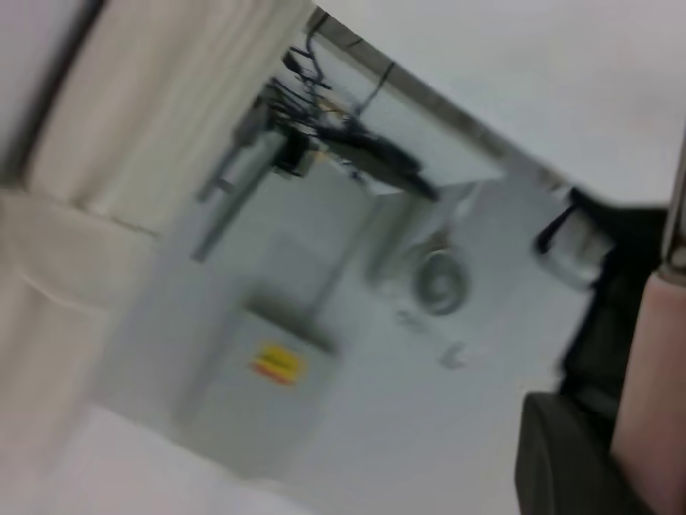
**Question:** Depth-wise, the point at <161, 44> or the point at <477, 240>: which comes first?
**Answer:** point at <161, 44>

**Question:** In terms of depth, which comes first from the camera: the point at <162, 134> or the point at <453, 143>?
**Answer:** point at <162, 134>

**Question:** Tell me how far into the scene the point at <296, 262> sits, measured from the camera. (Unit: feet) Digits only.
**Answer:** 9.9

